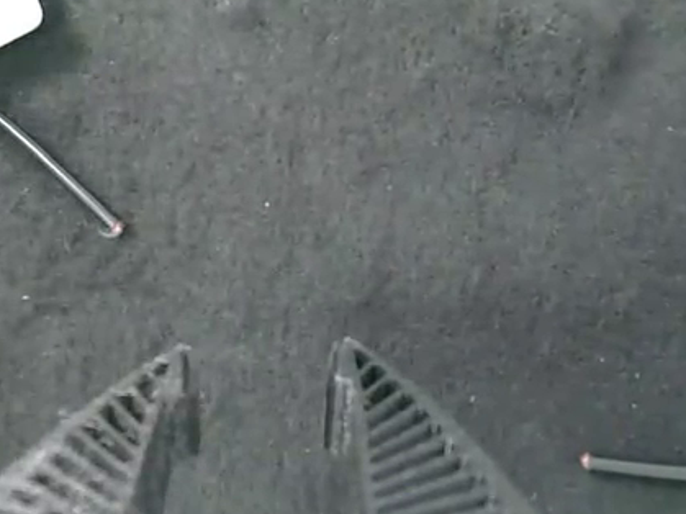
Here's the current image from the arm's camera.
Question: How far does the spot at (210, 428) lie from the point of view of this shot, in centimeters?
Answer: 16.2 cm

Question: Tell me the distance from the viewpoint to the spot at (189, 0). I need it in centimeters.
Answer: 17.7 cm

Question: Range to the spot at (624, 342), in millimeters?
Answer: 160 mm

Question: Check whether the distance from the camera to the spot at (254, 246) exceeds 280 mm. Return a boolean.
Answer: false

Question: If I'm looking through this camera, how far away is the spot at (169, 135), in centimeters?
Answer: 17.3 cm

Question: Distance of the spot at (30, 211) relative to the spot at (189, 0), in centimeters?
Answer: 6.3 cm

